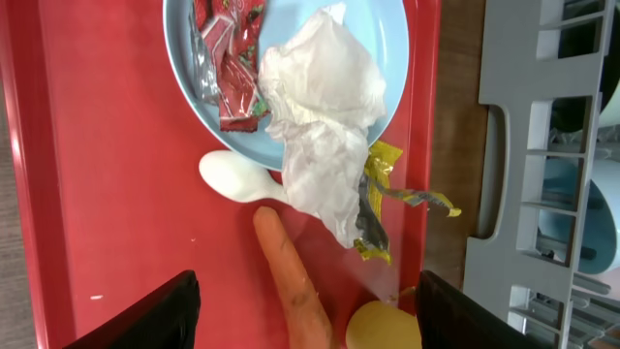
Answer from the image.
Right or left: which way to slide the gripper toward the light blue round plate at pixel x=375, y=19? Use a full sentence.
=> In the photo, the light blue round plate at pixel x=375, y=19 is found to the right of the gripper.
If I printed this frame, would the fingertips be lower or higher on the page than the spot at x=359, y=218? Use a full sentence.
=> In the frame, the fingertips appear lower than the spot at x=359, y=218.
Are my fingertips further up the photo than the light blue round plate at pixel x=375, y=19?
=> No.
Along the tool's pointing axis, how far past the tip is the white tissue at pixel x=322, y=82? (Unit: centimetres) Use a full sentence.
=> Depth-wise, along the approach, the white tissue at pixel x=322, y=82 lies in front of the fingers by 13.3 centimetres.
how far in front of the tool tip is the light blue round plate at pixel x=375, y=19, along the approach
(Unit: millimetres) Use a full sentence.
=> In the pointing direction, the distance still to close between the jaws and the light blue round plate at pixel x=375, y=19 is 215 millimetres.
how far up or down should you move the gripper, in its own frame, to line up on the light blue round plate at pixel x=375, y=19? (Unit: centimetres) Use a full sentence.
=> In the gripper's frame, the vertical correction needed to align with the light blue round plate at pixel x=375, y=19 is 7.4 centimetres up.
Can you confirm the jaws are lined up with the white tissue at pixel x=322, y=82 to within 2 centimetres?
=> No.
